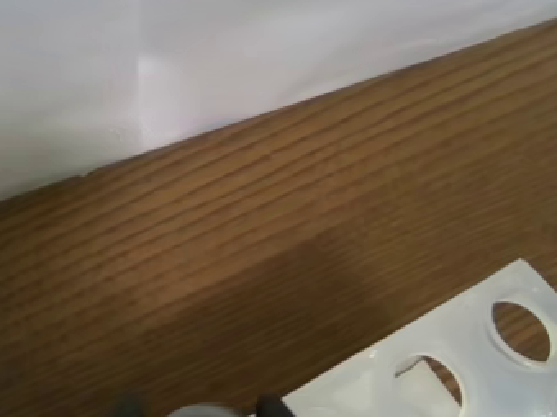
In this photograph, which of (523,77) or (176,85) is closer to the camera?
(176,85)

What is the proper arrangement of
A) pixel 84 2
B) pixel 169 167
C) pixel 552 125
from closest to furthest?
1. pixel 84 2
2. pixel 169 167
3. pixel 552 125

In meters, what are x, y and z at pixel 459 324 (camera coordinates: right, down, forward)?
(0.044, 0.029, 0.139)

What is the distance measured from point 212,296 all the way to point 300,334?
0.133ft

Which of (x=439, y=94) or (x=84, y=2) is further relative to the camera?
(x=439, y=94)

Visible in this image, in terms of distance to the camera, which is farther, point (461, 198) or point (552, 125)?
point (552, 125)

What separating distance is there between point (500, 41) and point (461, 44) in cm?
3.2

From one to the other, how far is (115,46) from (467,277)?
0.603ft

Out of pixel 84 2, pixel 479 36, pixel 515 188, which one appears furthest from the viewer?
pixel 479 36

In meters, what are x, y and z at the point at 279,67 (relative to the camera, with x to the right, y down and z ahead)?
(-0.001, -0.070, 0.269)

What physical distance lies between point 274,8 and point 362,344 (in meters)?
0.149

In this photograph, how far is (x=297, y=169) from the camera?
273 mm

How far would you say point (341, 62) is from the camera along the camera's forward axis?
0.291m

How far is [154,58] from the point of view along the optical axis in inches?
8.73

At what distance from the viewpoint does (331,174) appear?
0.275 meters

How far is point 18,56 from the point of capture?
0.186m

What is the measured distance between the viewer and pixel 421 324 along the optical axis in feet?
0.448

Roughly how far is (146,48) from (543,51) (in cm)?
25.6

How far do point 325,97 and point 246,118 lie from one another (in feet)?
0.158

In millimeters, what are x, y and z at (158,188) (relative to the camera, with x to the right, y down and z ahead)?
(-59, -10, 253)

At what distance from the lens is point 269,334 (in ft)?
0.731

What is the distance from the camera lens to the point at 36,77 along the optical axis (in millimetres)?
197

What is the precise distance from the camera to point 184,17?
0.214 meters
